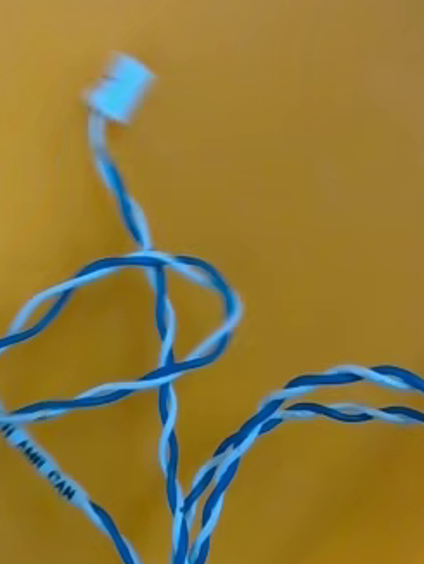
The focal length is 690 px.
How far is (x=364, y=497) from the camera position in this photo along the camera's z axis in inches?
5.13

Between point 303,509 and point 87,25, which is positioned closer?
point 87,25

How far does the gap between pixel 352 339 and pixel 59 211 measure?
5.5 cm

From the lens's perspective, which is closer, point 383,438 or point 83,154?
point 83,154

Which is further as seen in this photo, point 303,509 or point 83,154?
point 303,509

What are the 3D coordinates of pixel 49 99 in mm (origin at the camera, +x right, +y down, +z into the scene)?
(-24, -27, 106)

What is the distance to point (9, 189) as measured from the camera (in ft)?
0.350

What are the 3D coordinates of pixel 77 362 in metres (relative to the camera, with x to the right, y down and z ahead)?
(-0.023, 0.014, 0.114)

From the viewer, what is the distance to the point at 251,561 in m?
0.128

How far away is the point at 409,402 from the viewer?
0.420ft

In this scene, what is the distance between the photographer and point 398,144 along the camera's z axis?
0.118 m

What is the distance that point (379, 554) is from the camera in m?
0.134

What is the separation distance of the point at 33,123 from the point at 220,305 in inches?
1.62

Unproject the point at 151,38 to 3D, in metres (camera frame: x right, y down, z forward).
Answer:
(-0.009, -0.036, 0.107)

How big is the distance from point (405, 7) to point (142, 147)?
0.046 m

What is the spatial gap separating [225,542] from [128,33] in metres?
0.090

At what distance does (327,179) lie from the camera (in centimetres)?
11.7

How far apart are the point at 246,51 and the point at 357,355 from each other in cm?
5.4

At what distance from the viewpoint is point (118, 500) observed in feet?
0.395

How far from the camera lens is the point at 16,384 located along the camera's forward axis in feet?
0.370
